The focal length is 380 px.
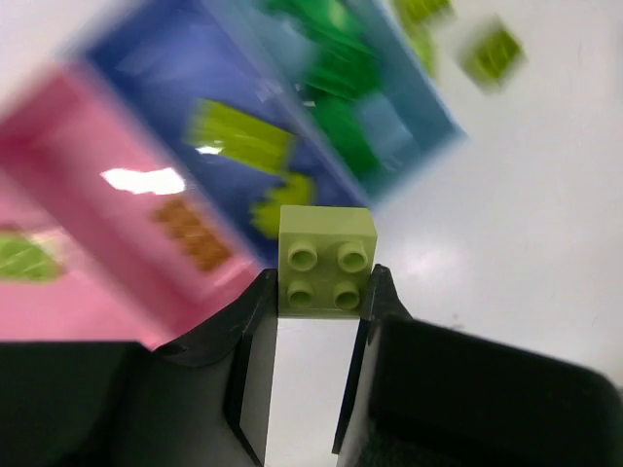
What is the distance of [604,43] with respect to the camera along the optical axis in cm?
30.2

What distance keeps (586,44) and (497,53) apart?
0.293 feet

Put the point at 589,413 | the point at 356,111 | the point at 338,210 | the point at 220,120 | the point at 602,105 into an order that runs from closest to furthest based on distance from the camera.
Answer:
the point at 589,413 → the point at 338,210 → the point at 220,120 → the point at 356,111 → the point at 602,105

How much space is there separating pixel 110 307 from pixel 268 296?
0.223 m

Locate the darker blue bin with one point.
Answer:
(156, 68)

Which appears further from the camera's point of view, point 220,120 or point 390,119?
point 390,119

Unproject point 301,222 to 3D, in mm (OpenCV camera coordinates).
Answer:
(-3, -5, 128)

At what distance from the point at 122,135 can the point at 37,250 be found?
9.5 cm

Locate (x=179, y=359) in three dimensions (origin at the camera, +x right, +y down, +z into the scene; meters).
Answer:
(-0.023, 0.021, 0.066)

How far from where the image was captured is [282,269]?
12.9cm

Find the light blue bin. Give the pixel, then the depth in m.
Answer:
(433, 107), 0.232 m

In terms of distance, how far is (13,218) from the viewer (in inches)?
10.31

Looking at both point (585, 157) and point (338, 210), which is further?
point (585, 157)

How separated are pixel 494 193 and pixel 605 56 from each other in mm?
137

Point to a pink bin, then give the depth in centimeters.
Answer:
(88, 156), 26.0 centimeters

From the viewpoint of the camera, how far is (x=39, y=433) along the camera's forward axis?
3.2 cm

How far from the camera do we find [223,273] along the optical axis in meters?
0.293

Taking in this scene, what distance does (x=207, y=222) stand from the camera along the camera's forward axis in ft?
0.911

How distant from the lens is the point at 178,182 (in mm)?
273

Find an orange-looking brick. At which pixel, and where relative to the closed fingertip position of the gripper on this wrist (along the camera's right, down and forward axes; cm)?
[190, 233], offset (-8.2, -1.9, 12.8)

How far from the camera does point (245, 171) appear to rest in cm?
27.6

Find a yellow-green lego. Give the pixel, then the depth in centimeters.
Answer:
(326, 259), 12.6 centimeters
